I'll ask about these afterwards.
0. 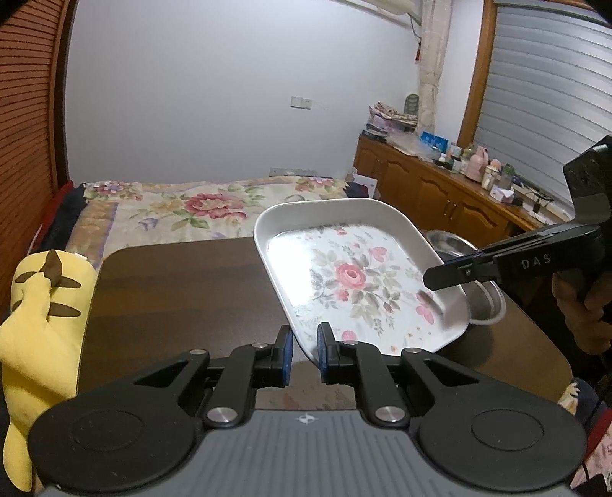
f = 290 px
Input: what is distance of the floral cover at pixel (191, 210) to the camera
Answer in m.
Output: ~1.078 m.
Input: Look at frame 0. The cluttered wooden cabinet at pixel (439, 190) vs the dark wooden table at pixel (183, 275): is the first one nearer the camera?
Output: No.
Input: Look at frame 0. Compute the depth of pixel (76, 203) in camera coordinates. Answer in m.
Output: ~0.854 m.
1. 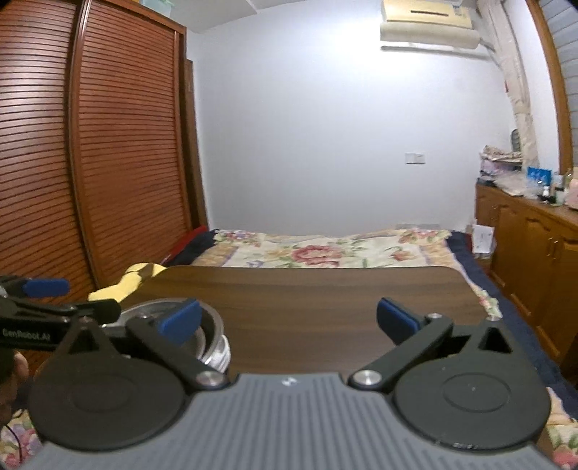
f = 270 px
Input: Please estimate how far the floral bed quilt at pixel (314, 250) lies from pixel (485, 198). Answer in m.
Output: ~1.530 m.
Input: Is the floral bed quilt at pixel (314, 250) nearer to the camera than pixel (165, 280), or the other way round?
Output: Pixel (165, 280).
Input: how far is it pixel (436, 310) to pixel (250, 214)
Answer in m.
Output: ~2.246 m.
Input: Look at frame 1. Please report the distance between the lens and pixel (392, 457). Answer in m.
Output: ~0.031 m.
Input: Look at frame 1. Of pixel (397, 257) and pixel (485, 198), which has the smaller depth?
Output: Pixel (397, 257).
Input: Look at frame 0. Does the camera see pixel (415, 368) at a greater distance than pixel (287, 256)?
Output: No.
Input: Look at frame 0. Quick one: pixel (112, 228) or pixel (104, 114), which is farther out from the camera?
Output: Pixel (104, 114).
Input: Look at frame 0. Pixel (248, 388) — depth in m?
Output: ~0.070 m.
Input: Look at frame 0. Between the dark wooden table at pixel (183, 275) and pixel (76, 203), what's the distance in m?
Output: ~0.970 m.
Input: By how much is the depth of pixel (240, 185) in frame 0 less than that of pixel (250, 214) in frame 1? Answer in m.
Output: 1.094 m.
